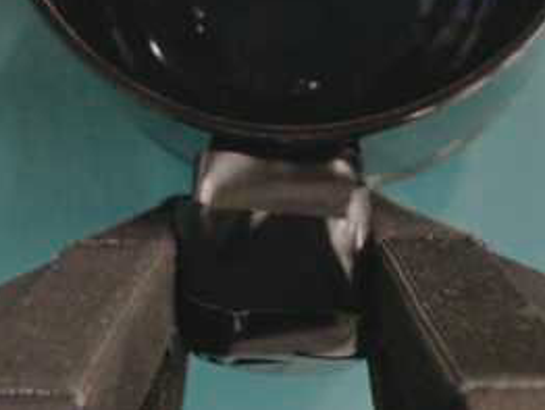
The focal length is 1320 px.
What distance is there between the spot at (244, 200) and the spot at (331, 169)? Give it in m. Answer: 0.010 meters
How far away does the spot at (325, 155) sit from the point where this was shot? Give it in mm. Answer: 139 millimeters
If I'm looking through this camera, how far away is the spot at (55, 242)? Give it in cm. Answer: 19.7 centimeters
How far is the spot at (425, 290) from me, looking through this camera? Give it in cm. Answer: 10.8 centimeters
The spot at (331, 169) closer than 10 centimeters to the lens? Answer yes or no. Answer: no
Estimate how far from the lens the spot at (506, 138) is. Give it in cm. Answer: 20.0 centimeters
